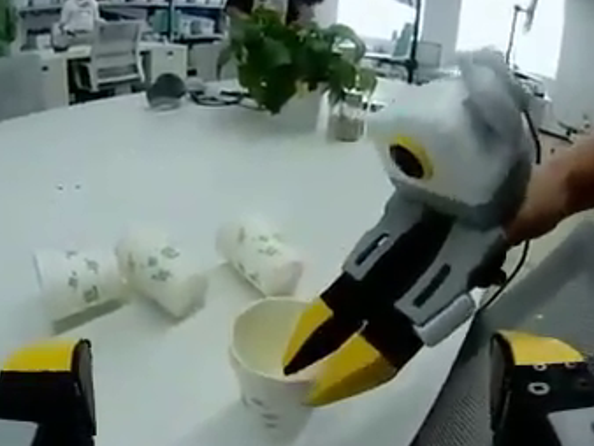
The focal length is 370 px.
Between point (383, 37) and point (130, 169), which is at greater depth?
point (383, 37)
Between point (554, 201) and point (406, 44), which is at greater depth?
point (406, 44)
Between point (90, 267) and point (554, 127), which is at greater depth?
point (554, 127)
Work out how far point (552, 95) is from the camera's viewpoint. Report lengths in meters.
4.22
